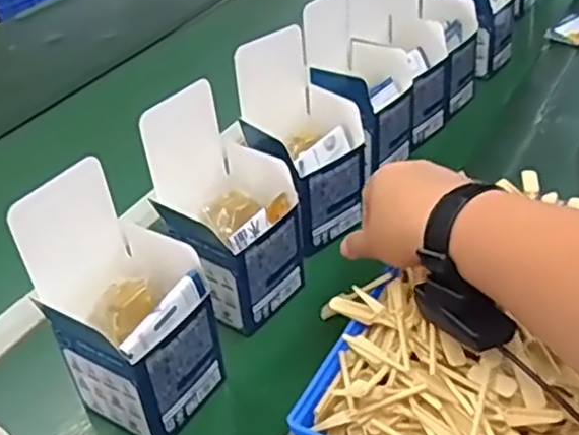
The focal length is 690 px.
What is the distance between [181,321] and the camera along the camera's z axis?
466mm

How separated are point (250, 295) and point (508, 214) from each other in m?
0.24

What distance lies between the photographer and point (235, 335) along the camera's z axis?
0.58 meters

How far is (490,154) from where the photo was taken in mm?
832

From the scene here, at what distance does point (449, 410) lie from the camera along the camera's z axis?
451mm

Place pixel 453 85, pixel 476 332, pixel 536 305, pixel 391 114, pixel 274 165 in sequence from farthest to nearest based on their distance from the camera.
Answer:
pixel 453 85 > pixel 391 114 > pixel 274 165 > pixel 476 332 > pixel 536 305

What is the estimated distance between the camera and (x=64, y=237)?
0.47 m

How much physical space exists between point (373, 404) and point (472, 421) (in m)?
0.07

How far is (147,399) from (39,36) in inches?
34.33

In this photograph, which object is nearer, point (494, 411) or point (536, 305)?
point (536, 305)

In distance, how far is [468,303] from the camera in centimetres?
43.3

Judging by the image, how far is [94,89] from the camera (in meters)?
0.97

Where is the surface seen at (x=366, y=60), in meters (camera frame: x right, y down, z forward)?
(0.082, -0.168, 0.740)

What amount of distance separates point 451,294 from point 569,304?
0.09 meters

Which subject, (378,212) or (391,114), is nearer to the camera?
(378,212)

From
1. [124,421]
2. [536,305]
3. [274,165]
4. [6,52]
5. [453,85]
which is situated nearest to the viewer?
[536,305]

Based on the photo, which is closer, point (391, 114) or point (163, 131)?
point (163, 131)

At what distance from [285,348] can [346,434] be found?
0.12 m

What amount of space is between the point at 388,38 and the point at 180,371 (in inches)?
19.73

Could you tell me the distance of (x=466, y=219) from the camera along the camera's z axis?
0.42 m

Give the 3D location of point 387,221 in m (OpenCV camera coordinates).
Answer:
(0.069, 0.003, 0.489)

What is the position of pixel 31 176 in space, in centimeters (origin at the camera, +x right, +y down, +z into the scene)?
(-32.5, -5.2, 86.8)

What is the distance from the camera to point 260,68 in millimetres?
622
